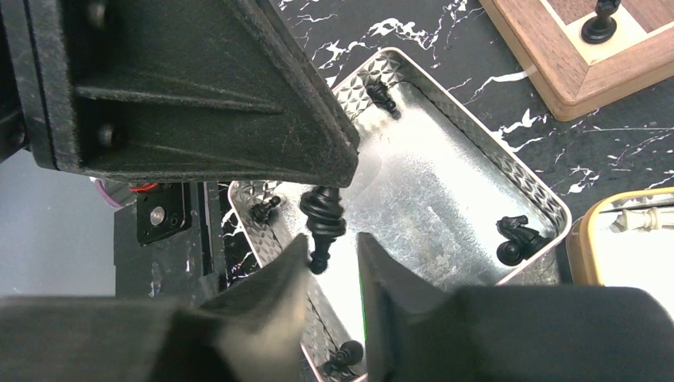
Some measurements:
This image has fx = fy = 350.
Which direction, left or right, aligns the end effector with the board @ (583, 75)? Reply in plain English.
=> Aligning the TCP with the board @ (583, 75) requires a shift to the right.
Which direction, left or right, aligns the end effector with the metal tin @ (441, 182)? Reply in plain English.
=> Aligning the TCP with the metal tin @ (441, 182) requires a shift to the right.
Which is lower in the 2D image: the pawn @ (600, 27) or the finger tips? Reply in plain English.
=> The finger tips are lower in the 2D image.
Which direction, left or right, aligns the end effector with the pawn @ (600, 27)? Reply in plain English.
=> Aligning the TCP with the pawn @ (600, 27) requires a shift to the right.
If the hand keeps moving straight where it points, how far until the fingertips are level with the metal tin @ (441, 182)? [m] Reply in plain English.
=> In the pointing direction, the distance still to close between the jaws and the metal tin @ (441, 182) is 0.09 m.
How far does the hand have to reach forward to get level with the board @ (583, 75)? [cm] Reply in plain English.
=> To be level with the board @ (583, 75), the gripper must still advance 11 cm.
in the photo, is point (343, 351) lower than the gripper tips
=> Yes.
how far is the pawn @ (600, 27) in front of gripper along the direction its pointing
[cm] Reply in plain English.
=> Only counting the approach direction, the pawn @ (600, 27) is forward of the fingertip plane by 13 cm.
